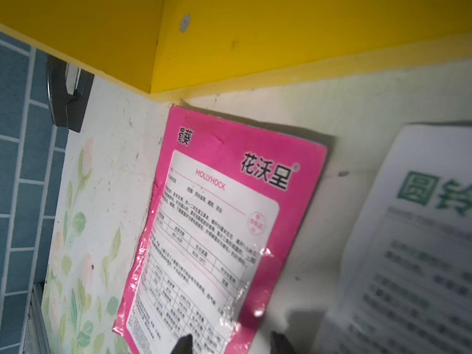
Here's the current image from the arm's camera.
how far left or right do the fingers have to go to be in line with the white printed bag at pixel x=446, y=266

6.1 centimeters to the right

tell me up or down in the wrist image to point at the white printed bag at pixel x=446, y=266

up

